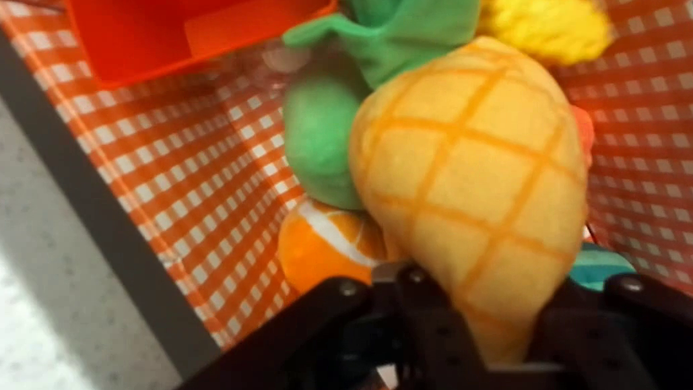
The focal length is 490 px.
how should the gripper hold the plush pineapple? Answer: gently, since it's soft and squishy
Find the distance between the orange slice at (329, 244) and the camera. Give it in centimetres. Don't use digits. Answer: Nineteen centimetres.
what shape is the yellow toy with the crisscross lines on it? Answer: a rounded oval
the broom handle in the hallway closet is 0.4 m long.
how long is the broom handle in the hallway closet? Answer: the broom handle is 0.4 m long.
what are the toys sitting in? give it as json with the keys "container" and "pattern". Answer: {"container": "fabric-look bin", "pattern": "orange and white gingham"}
